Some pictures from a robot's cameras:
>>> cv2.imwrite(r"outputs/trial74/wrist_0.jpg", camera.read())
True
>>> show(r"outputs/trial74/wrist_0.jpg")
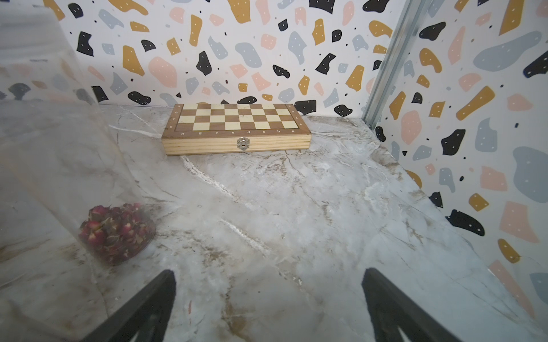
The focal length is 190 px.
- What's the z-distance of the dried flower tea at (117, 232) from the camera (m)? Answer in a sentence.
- From the lens, the dried flower tea at (117, 232) is about 0.165 metres away.
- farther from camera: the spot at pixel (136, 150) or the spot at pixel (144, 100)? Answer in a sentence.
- Comparing the spot at pixel (136, 150) with the spot at pixel (144, 100), the object at greater depth is the spot at pixel (144, 100).
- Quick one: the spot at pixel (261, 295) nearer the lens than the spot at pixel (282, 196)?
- yes
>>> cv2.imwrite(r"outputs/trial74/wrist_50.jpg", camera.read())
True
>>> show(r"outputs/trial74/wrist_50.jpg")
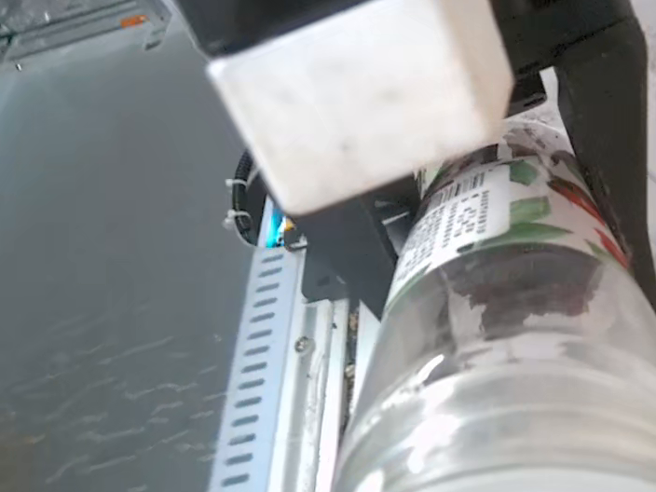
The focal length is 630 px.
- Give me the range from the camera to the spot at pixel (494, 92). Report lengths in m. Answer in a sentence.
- From the viewpoint of this photo, the spot at pixel (494, 92) is 0.078 metres away.
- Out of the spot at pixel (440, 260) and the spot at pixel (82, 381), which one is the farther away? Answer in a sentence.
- Between the spot at pixel (440, 260) and the spot at pixel (82, 381), the more distant from the lens is the spot at pixel (82, 381).
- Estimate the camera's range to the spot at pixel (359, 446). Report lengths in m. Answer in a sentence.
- Relative to the camera, the spot at pixel (359, 446) sits at a depth of 0.089 metres.
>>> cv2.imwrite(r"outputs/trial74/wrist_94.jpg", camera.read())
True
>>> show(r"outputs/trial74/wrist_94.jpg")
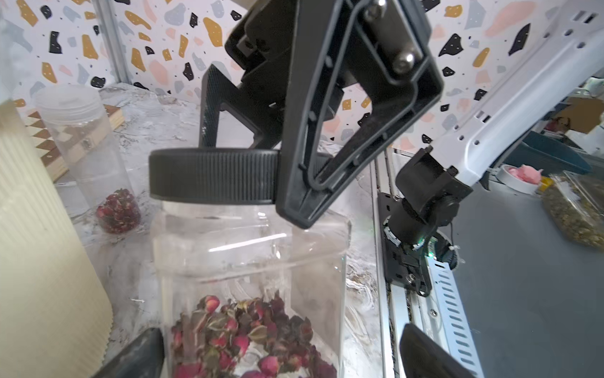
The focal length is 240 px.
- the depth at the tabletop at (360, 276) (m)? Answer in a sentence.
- From the viewpoint of this photo, the tabletop at (360, 276) is 0.372 metres away.
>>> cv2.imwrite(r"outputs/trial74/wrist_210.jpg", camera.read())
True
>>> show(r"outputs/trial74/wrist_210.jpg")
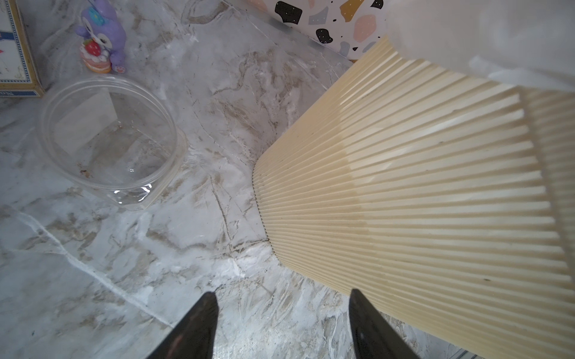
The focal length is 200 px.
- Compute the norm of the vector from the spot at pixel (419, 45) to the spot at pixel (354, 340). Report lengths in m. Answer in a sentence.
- Measured in 3D, the distance from the spot at pixel (419, 45) to the spot at pixel (354, 340) is 0.123 metres.
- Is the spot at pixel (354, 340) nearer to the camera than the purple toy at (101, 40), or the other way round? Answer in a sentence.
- Between the purple toy at (101, 40) and the spot at pixel (354, 340), the lens is nearest to the spot at pixel (354, 340).
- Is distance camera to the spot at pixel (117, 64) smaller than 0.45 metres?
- yes
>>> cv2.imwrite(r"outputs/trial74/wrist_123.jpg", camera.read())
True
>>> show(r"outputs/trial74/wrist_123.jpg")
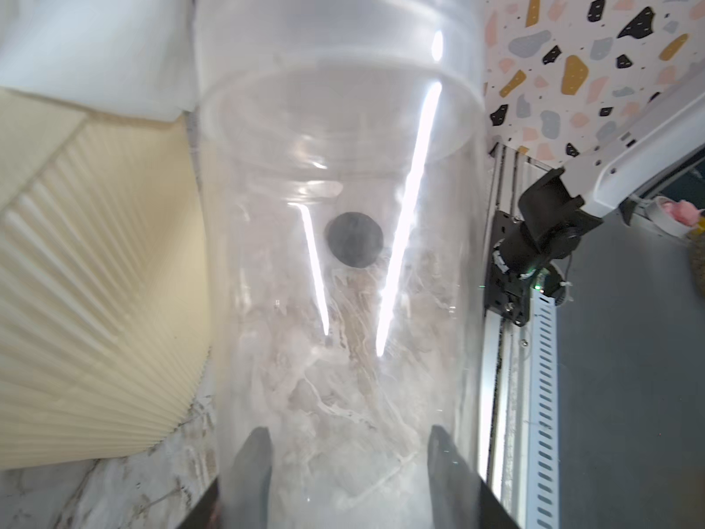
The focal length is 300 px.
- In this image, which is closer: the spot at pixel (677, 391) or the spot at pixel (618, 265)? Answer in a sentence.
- Checking the spot at pixel (677, 391) against the spot at pixel (618, 265), the one with less depth is the spot at pixel (677, 391).
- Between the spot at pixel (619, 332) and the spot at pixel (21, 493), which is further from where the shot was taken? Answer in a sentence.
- Of the spot at pixel (21, 493) and the spot at pixel (619, 332), the one with the larger depth is the spot at pixel (619, 332).
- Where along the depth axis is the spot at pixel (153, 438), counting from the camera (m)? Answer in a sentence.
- Seen from the camera, the spot at pixel (153, 438) lies at a depth of 0.253 metres.
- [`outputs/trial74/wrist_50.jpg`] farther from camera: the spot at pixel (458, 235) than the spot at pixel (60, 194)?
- no
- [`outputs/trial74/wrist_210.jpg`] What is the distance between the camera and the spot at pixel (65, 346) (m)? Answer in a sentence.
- The spot at pixel (65, 346) lies at roughly 0.193 metres from the camera.
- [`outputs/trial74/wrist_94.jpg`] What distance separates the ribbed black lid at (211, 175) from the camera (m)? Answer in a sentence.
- The ribbed black lid at (211, 175) is at a depth of 0.079 metres.
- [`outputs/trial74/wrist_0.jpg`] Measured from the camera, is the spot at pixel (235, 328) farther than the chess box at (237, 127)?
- no
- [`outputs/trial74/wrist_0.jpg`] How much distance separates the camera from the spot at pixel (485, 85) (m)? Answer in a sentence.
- The distance between the lens and the spot at pixel (485, 85) is 0.276 metres.
